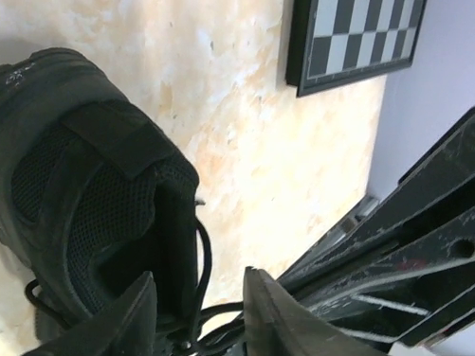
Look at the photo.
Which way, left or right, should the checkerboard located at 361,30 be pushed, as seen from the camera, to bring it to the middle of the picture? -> left
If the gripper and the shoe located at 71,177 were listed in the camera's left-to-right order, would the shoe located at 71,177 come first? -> yes
